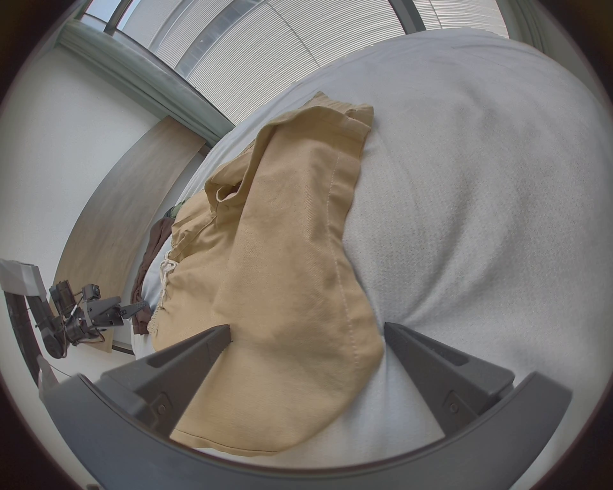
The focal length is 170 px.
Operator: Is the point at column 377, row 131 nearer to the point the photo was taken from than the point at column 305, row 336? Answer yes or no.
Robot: no
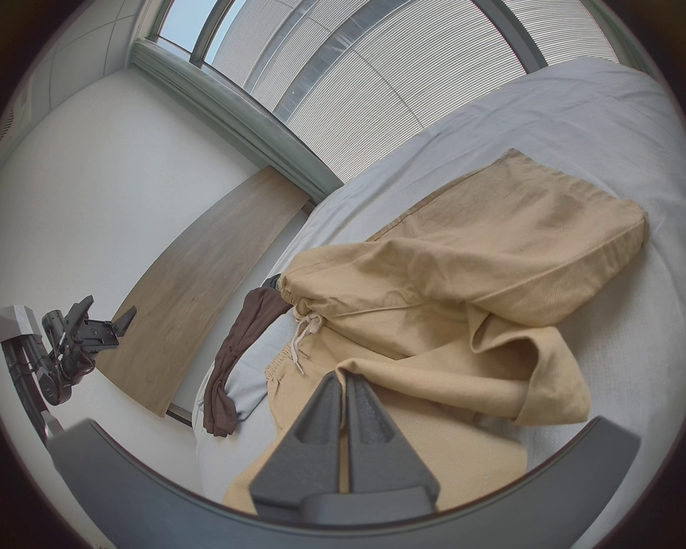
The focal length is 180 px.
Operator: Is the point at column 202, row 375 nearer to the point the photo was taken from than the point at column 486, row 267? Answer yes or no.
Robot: no
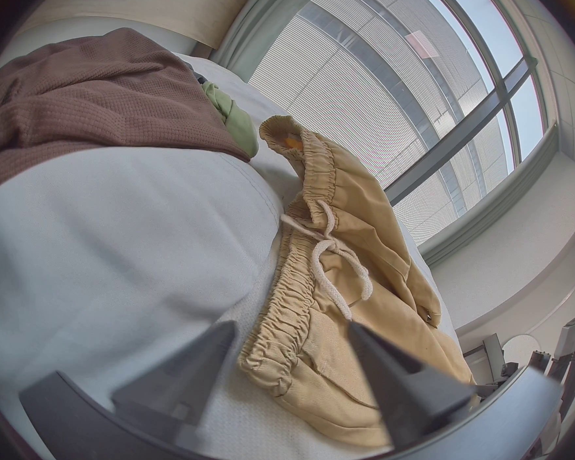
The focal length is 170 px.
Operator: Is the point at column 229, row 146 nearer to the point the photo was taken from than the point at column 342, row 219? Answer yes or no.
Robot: yes
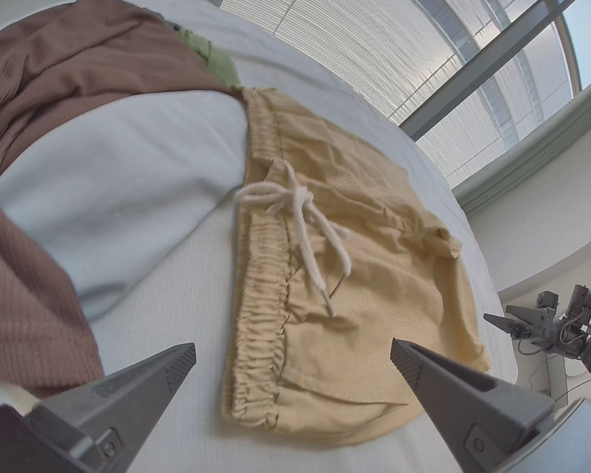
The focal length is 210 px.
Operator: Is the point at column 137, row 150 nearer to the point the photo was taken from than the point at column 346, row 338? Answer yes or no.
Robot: yes
